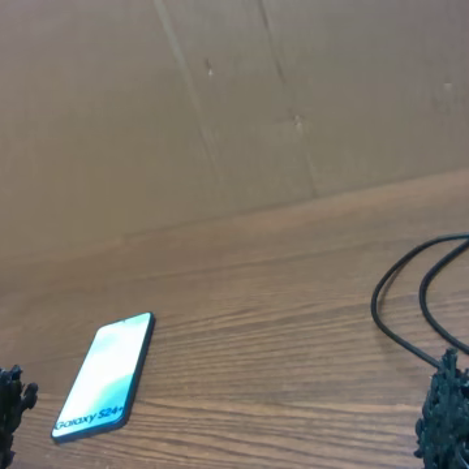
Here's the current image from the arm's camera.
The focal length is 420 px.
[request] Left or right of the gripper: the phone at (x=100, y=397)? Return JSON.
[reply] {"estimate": "left"}
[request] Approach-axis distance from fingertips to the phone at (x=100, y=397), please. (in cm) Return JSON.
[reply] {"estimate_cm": 23}
